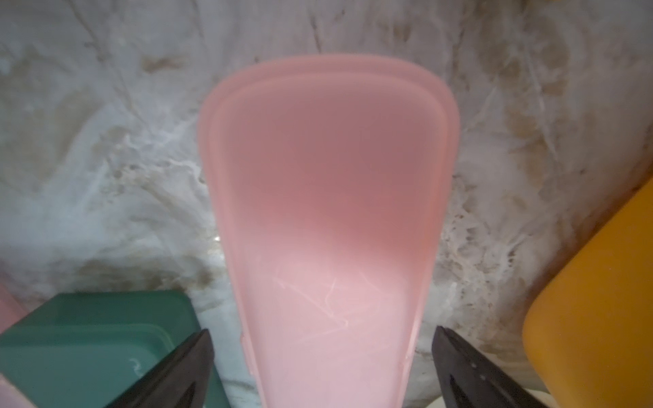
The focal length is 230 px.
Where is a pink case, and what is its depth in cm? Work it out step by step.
Pixel: (343, 279)
Edge pixels: (219, 231), (439, 231)
Span in pixels = 439 - 219 = 220 px
True span ≈ 9.1 cm
Depth = focal length · true span / span in pixels = 230 · 9.1 / 220 = 9.5 cm
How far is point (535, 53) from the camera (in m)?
0.069
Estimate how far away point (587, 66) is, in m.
0.071
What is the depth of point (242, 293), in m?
0.109
